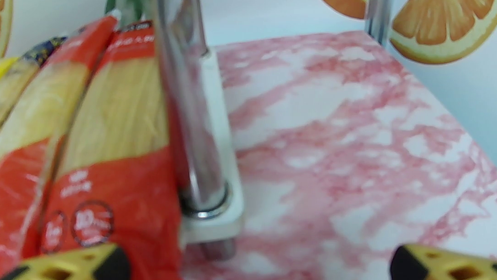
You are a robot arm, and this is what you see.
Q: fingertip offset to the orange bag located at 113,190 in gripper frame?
left 2.4 inches / up 0.4 inches / forward 1.1 inches
